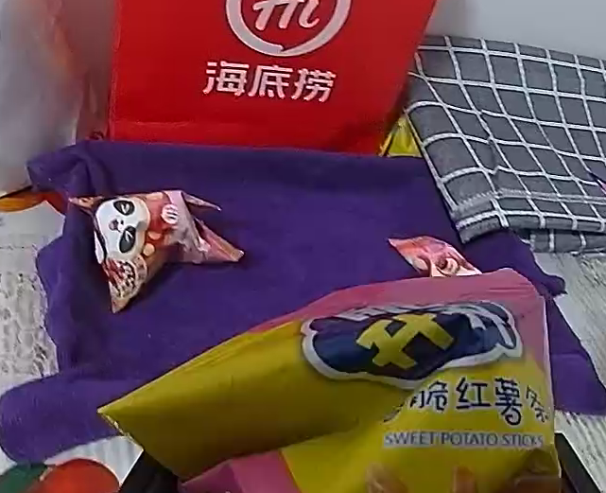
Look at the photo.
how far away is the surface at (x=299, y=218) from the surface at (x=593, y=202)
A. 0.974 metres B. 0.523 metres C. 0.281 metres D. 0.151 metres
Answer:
C.
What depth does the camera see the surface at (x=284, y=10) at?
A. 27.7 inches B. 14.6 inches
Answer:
B.
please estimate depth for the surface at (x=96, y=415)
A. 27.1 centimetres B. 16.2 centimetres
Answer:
A.
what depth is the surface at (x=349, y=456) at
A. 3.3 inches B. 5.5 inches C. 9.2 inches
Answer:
A.
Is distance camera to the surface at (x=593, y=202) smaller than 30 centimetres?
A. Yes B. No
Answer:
B.
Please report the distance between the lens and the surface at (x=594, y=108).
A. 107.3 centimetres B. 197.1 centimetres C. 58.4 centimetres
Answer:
C.
